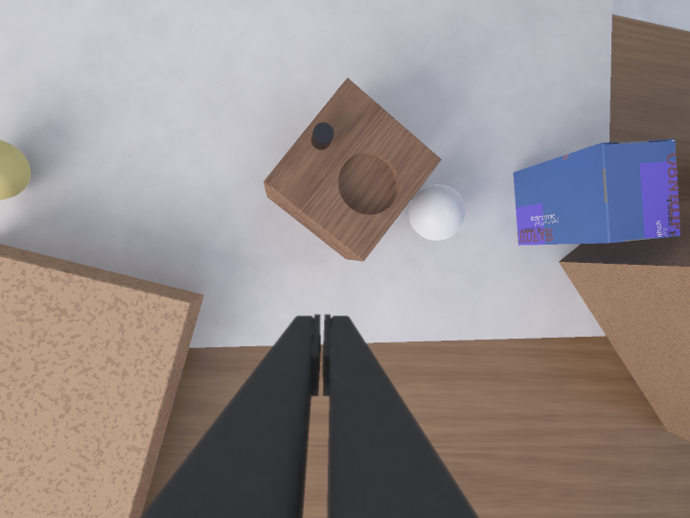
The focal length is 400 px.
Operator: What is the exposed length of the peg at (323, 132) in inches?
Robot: 0.6 inches.
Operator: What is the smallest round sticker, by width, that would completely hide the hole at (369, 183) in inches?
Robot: 1.5 inches.
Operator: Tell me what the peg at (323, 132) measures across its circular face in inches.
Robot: 0.5 inches.
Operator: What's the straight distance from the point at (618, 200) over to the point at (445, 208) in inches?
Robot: 4.1 inches.
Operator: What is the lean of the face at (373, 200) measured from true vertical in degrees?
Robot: 90°.
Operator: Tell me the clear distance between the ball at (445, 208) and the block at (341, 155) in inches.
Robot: 0.4 inches.
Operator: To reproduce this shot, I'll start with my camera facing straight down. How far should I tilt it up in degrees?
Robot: 9°.
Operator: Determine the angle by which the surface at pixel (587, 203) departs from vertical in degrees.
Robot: 0°.
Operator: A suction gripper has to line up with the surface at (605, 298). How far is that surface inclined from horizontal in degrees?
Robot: 90°.
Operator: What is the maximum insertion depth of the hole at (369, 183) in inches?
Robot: 0.3 inches.
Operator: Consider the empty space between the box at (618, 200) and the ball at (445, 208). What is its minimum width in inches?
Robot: 2.3 inches.
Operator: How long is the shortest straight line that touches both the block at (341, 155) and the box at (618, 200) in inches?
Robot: 3.7 inches.
